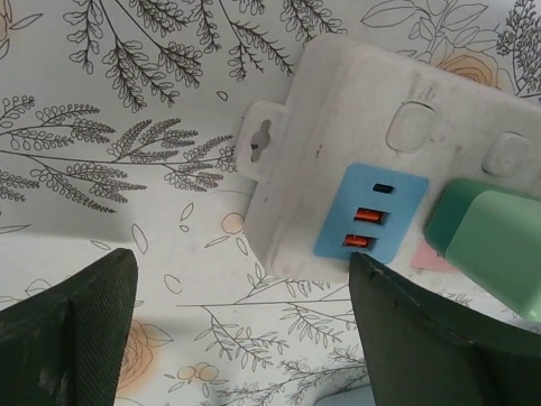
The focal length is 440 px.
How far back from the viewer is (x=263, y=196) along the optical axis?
0.507 ft

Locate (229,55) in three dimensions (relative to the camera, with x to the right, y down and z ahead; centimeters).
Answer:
(-1.3, -4.7, 13.9)

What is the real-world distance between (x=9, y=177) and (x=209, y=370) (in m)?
0.120

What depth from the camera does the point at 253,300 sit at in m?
0.188

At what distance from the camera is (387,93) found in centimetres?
12.9

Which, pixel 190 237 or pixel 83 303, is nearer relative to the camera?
pixel 83 303

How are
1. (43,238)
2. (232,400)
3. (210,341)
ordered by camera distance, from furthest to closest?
(232,400) → (210,341) → (43,238)

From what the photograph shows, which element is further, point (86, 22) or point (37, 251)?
point (37, 251)

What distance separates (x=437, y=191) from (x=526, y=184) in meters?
0.038

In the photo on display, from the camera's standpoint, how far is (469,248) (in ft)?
0.455

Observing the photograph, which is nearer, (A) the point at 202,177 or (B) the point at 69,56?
(B) the point at 69,56

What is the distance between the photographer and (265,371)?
21.0 centimetres

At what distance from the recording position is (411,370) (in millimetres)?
96

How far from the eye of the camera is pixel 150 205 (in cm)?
15.2

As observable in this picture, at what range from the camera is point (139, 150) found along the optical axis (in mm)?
142

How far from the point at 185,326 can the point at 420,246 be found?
0.322 ft

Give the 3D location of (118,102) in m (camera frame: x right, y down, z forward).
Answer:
(-0.047, -0.031, 0.133)

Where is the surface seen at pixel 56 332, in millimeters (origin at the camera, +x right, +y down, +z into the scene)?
(-42, 26, 83)

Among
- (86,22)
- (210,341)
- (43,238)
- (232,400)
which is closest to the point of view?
(86,22)

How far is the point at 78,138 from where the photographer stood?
0.439 feet

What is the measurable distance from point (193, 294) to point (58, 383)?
0.091 meters

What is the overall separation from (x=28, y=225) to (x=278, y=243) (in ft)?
0.273

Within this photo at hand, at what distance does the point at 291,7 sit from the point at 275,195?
0.197 ft
